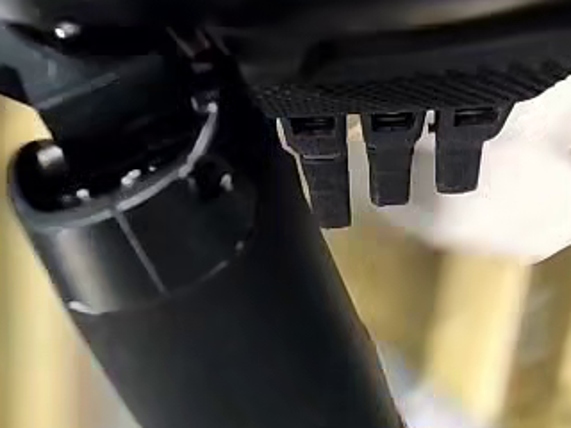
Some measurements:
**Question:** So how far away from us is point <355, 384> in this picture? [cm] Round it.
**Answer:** 7 cm

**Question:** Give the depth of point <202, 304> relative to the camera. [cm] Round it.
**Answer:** 6 cm

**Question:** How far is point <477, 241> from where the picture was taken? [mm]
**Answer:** 452 mm

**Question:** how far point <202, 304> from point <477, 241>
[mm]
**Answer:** 428 mm

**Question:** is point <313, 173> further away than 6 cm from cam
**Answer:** Yes

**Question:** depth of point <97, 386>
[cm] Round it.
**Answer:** 28 cm

